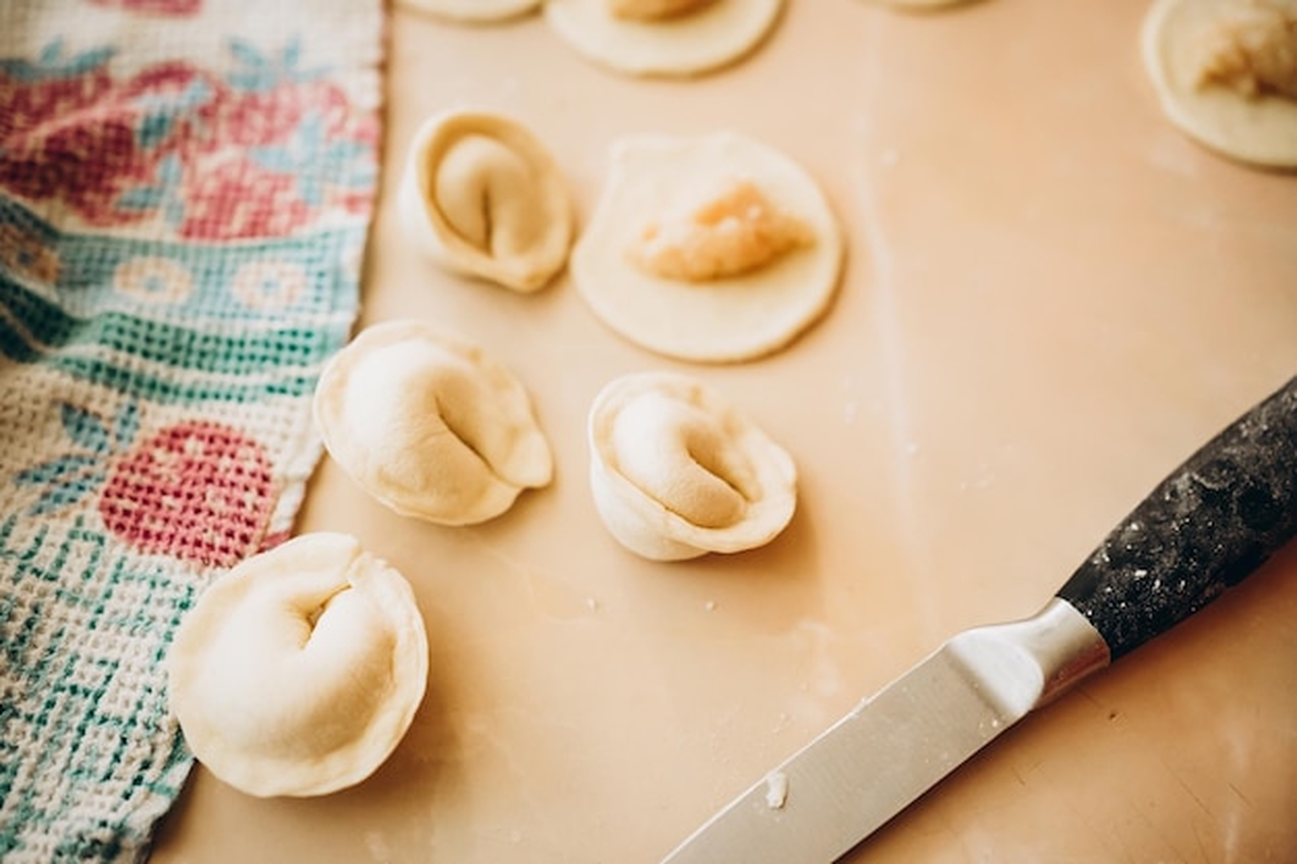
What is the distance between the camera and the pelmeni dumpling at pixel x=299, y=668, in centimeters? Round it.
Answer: About 26 cm from the camera.
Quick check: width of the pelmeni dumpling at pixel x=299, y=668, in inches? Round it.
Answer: I'd say 2 in.
